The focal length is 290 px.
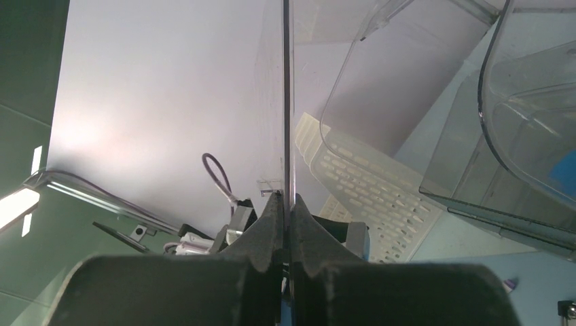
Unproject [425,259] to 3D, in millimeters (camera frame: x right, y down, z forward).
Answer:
(251, 180, 541)

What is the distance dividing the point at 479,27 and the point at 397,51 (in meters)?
0.21

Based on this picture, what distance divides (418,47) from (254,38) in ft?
1.39

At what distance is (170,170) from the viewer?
934 millimetres

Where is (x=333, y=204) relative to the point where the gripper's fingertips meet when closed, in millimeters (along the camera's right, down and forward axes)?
(122, 98, 664)

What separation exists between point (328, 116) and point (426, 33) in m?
0.32

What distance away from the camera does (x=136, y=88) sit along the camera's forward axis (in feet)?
2.67

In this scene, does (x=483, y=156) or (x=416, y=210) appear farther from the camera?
(x=416, y=210)

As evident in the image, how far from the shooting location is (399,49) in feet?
2.49

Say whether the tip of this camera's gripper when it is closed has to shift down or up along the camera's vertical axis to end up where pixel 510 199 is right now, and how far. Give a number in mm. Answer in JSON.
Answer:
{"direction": "down", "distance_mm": 31}

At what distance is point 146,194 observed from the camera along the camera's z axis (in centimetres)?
97.7

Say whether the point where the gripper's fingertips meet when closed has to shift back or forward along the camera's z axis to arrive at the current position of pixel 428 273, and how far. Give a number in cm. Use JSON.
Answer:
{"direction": "back", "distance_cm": 11.7}

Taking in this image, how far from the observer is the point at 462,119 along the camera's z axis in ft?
1.29

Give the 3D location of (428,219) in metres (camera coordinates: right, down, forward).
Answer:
(0.263, 0.107, 0.557)

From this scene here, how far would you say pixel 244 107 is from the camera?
2.742 feet

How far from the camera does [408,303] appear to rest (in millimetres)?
30

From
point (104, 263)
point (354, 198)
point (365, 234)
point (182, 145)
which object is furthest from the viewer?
point (182, 145)

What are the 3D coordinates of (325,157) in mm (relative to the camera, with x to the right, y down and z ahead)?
(60, -10, 509)

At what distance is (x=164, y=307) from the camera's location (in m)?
0.03

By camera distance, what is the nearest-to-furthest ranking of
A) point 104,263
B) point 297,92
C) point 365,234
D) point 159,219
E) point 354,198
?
1. point 104,263
2. point 365,234
3. point 354,198
4. point 297,92
5. point 159,219

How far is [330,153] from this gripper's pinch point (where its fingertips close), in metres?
0.37

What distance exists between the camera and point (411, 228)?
557 millimetres

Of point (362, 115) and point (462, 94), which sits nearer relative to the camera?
point (462, 94)

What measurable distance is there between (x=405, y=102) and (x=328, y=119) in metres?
0.22

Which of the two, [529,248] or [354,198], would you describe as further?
[354,198]

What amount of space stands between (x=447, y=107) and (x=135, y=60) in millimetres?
803

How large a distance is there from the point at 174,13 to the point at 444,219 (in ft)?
2.52
